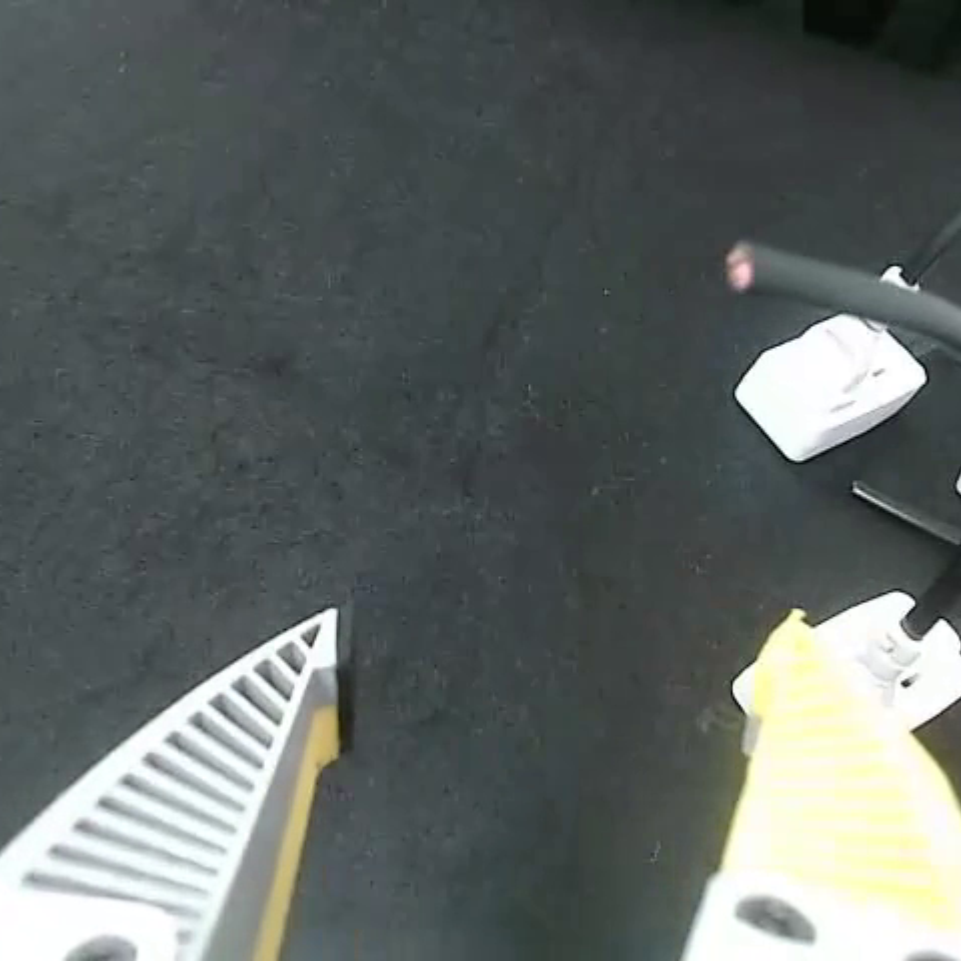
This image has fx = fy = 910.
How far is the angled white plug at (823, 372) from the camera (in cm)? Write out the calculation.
True size ≈ 3.3 cm
Endpoints: (803, 335), (858, 435)
Size in pixels = √((858 - 803)² + (435 - 335)²) = 114 px
Depth = focal length × true size / size in pixels = 910 × 3.3 / 114 = 26.3 cm
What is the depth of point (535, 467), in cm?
25.6
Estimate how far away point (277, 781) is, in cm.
9.8
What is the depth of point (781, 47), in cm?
37.4
